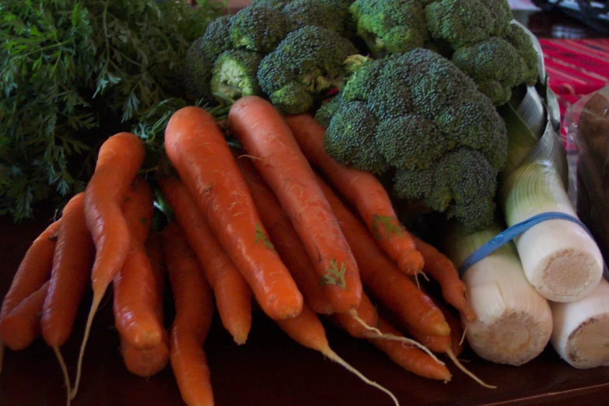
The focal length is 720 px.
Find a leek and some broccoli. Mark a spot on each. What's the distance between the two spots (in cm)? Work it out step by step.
Leek: at (538, 194), depth ~ 42.1 cm
Broccoli: at (421, 132), depth ~ 41.8 cm
Gap across the image ~ 7.8 cm
Depth gap = 42.1 - 41.8 = 0.3 cm
Straight-line distance = sqrt(gap across the image**2 + depth gap**2) = sqrt(7.8**2 + 0.3**2) = 7.8 cm
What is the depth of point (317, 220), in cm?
40.3
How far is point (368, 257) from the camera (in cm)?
42.5
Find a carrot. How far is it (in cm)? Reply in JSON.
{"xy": [108, 218], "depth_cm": 39.6}
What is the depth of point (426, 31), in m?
0.477
